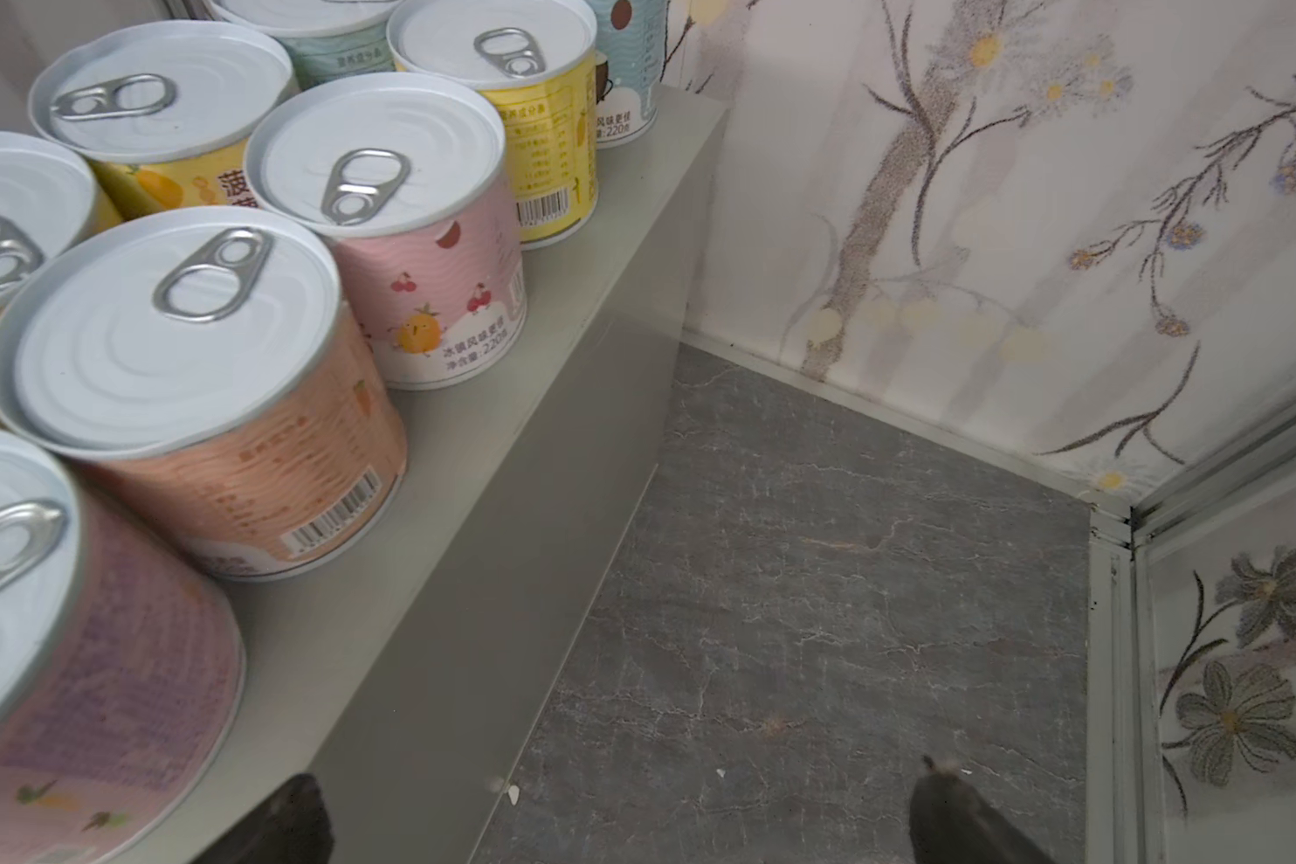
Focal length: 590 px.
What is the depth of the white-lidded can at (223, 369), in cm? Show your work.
True size ≈ 7.5 cm
Endpoints: (128, 503), (317, 239)
Size in pixels = sqrt((317 - 128)^2 + (503 - 239)^2) = 325 px
Distance from the camera = focal length * true size / size in pixels = 590 * 7.5 / 325 = 13.6 cm
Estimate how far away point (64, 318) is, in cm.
14.1
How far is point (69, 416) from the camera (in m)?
0.127
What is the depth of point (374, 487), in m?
0.175
